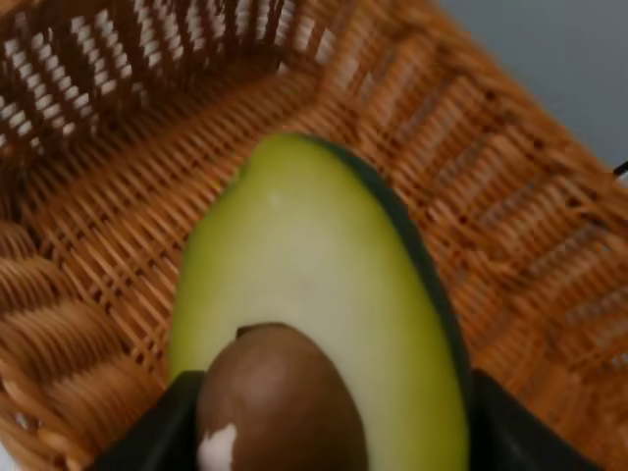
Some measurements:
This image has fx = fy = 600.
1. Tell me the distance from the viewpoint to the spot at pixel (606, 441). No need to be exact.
25cm
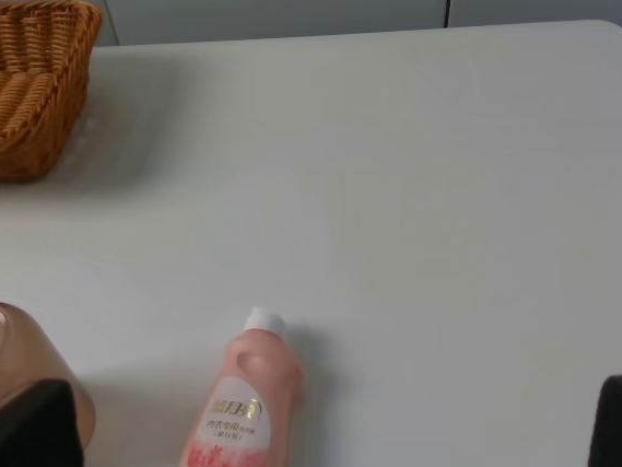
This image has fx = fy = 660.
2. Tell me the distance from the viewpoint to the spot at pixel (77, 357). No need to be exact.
42cm
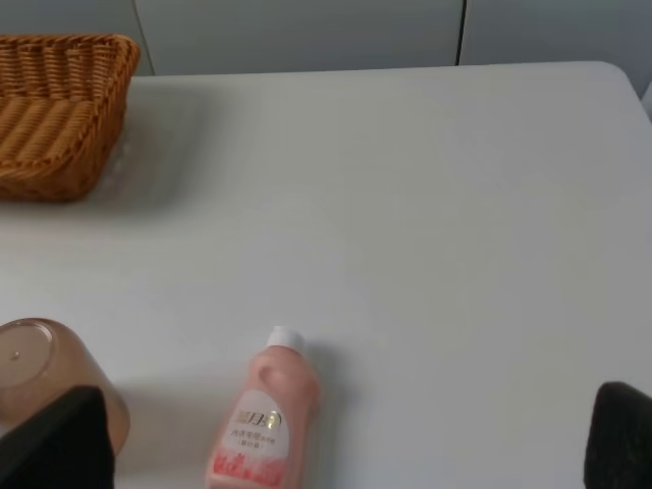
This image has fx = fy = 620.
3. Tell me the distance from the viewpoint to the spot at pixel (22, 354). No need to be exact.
31cm
